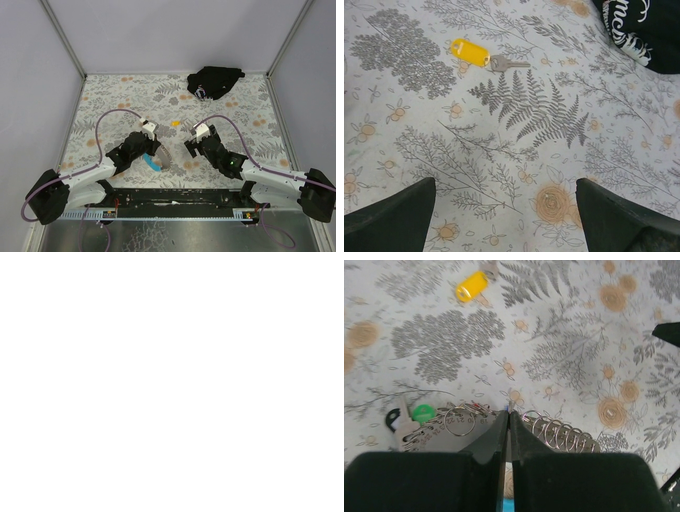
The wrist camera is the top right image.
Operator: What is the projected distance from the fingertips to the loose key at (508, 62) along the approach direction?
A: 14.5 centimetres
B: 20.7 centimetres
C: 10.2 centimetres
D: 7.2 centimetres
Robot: B
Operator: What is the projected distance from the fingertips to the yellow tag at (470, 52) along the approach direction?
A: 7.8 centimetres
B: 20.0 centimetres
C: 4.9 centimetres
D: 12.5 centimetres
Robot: B
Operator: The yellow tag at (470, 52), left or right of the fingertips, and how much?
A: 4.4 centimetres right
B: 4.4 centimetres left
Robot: B
